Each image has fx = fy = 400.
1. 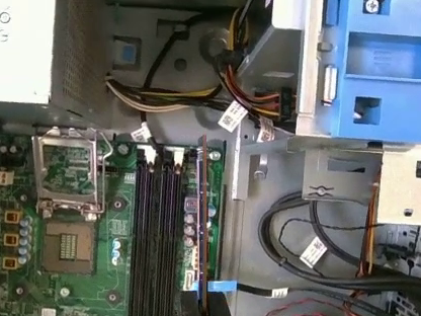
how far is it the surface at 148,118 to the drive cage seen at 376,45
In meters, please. 0.19
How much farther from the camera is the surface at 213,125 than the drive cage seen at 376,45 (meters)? 0.15
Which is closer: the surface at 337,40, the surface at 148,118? surface at 337,40
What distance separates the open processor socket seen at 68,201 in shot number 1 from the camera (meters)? 0.30
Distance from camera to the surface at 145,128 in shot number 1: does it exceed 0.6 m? no
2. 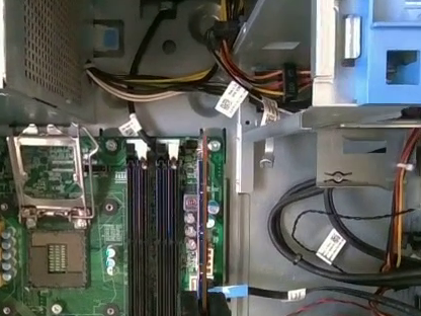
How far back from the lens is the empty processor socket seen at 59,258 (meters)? 0.27
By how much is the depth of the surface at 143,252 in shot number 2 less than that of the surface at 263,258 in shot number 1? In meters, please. 0.06
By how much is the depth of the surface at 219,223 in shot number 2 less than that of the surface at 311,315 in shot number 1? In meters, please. 0.05
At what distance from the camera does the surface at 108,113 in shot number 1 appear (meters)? 0.31
